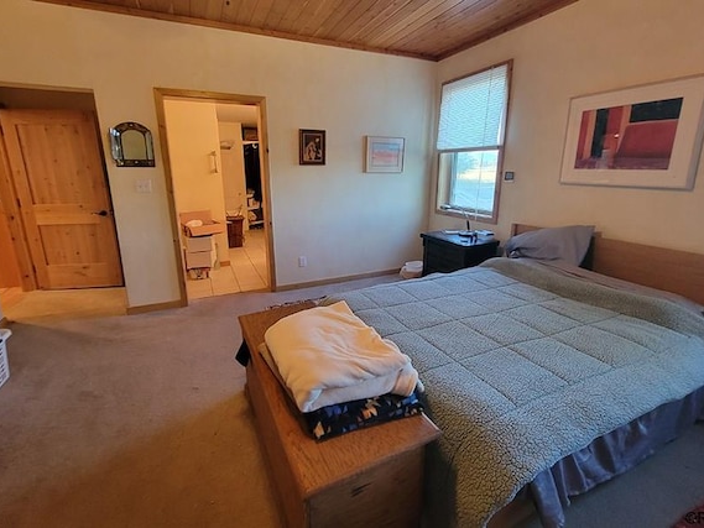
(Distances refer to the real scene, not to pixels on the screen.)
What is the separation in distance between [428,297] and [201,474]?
58.1 inches

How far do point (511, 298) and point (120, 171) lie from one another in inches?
129

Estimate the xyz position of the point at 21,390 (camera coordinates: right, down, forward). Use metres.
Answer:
(-2.08, 0.79, 2.17)

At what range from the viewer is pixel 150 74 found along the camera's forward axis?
9.68 ft

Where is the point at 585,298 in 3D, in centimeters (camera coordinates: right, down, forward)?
(138, 21, 207)

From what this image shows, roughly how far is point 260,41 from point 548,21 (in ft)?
8.12

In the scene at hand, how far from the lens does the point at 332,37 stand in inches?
136

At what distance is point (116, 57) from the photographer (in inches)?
111

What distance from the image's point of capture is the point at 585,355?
1464 millimetres

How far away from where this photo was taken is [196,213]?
4656 millimetres

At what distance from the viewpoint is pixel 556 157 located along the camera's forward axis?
2.87m

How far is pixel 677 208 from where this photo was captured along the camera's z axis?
7.16ft

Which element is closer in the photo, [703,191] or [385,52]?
[703,191]

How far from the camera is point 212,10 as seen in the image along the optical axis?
9.39ft

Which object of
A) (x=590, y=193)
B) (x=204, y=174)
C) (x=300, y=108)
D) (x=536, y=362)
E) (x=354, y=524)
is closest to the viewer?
(x=354, y=524)

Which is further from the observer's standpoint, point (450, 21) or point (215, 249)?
point (215, 249)

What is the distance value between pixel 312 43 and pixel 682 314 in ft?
11.8

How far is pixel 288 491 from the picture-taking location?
122 cm

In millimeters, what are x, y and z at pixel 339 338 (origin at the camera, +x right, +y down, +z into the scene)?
(-47, 281, 1313)

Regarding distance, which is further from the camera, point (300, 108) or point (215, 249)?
point (215, 249)

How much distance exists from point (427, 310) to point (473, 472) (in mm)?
916

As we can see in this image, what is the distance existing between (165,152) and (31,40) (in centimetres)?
112

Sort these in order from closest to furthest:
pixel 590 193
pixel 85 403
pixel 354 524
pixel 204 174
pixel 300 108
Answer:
pixel 354 524
pixel 85 403
pixel 590 193
pixel 300 108
pixel 204 174
